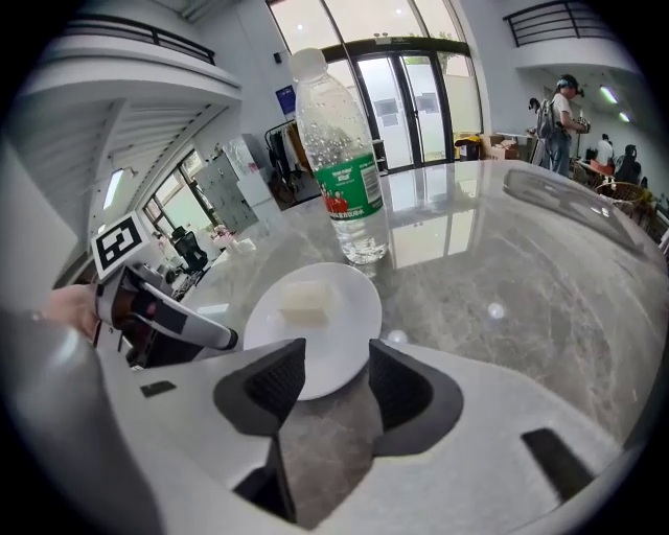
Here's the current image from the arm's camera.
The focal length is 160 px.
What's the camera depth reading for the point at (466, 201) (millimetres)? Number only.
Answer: 230
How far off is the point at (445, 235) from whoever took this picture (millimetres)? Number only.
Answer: 187
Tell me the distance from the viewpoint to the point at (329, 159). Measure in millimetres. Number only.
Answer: 121
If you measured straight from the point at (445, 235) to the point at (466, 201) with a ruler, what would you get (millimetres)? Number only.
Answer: 128
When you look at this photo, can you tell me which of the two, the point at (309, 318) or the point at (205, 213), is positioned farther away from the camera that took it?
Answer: point at (205, 213)
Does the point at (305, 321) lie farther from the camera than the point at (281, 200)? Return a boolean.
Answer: False
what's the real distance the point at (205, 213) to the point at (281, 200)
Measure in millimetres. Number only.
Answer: 2287
